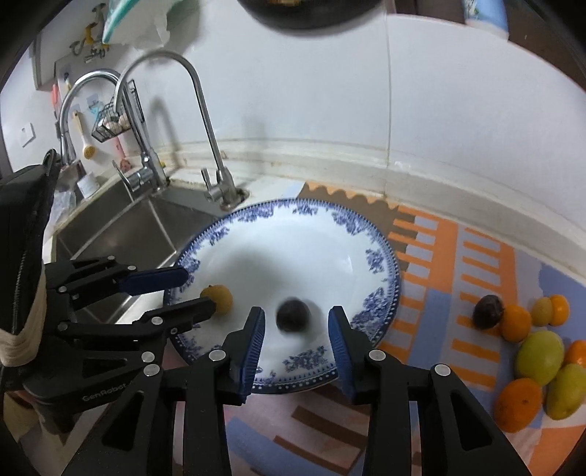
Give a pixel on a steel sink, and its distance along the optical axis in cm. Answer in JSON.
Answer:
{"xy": [121, 227], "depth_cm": 38.6}

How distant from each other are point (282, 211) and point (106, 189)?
85.6cm

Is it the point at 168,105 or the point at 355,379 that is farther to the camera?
the point at 168,105

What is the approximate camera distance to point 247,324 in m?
0.101

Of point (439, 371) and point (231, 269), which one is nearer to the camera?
point (439, 371)

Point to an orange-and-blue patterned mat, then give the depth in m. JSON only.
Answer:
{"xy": [458, 264], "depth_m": 0.188}

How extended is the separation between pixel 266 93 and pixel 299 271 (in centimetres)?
27.4

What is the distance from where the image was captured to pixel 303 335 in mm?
159

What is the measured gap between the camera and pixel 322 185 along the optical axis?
0.306 m

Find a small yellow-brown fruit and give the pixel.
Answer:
(219,298)

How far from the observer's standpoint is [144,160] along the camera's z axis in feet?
1.339

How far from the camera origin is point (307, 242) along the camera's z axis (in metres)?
0.231

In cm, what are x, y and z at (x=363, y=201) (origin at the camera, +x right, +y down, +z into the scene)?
(8.4, -6.3, 27.0)

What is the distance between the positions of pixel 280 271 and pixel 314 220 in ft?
0.245

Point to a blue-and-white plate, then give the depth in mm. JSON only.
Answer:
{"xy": [381, 264], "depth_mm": 190}

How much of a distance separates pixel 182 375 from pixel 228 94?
41.0 centimetres

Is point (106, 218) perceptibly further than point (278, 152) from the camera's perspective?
Yes

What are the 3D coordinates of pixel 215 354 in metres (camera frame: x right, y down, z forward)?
(-0.031, 0.039, 0.076)

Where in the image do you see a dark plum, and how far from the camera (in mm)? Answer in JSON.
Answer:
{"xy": [292, 315], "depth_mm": 166}

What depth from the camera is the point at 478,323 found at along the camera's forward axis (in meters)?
0.132

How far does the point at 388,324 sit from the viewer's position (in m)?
0.146

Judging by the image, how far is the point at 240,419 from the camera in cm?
12.0
